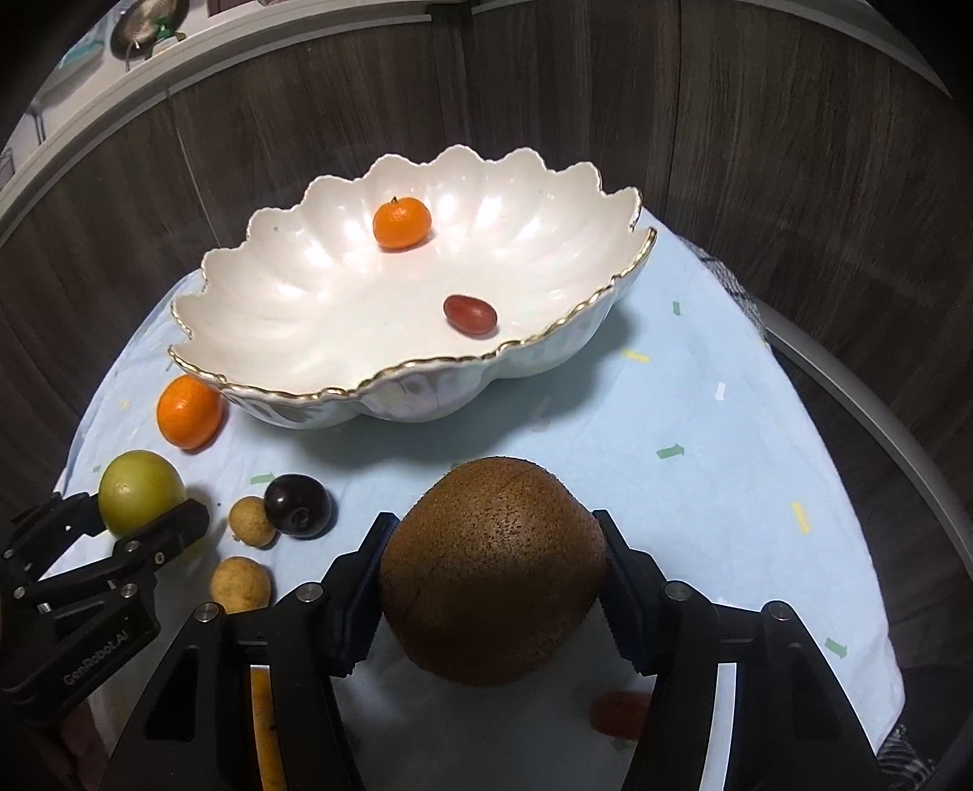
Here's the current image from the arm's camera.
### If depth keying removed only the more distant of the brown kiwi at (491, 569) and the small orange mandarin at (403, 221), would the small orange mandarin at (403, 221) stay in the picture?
No

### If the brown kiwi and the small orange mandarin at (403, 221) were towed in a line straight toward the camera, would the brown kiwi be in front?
Yes

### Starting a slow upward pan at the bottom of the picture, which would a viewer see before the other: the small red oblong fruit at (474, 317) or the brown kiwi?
The brown kiwi

